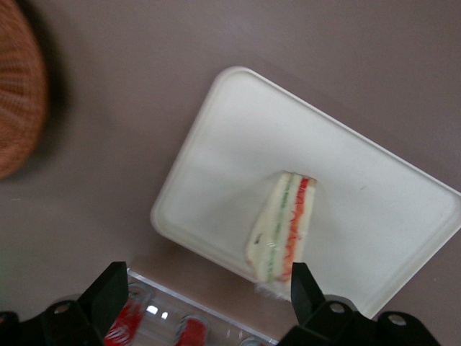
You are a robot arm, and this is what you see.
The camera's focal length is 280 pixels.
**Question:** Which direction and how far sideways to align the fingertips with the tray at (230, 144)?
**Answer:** The off-center distance of the tray at (230, 144) from the gripper centerline is 0.4 inches to the right.

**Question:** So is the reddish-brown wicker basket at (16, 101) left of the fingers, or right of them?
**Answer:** The side of the gripper that the reddish-brown wicker basket at (16, 101) is on is the left.

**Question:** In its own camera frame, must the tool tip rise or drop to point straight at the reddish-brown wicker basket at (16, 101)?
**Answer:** To line up on the reddish-brown wicker basket at (16, 101), the camera view shows the gripper should go up.

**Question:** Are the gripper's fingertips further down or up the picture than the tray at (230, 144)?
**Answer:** The gripper's fingertips are further down in the picture.

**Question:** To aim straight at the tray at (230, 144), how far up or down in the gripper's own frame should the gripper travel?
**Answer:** In the wrist view, the vertical jog that puts the tool tip in line with the tray at (230, 144) is 2.3 inches up.

